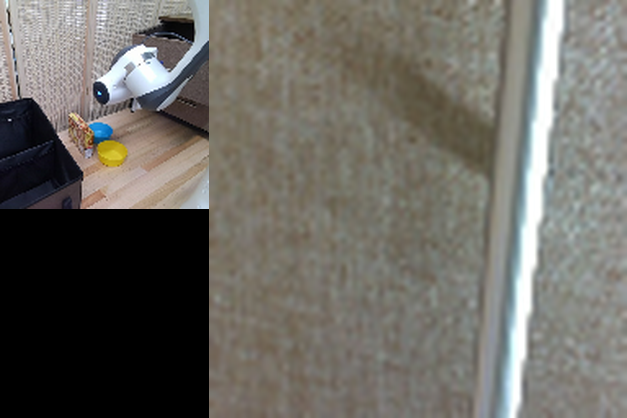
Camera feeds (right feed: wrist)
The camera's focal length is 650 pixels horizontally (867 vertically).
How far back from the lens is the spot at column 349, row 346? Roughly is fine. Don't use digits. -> Seven inches.
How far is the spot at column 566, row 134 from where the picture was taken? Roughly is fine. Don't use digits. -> Six inches.
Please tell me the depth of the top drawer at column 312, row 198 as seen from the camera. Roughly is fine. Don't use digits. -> Seven inches.
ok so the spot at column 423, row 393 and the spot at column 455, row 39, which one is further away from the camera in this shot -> The spot at column 423, row 393.
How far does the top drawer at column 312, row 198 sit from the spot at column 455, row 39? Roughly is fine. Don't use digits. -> Two inches.
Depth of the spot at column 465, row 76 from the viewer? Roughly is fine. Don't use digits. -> Six inches.
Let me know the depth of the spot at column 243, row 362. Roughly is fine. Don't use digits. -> Seven inches.
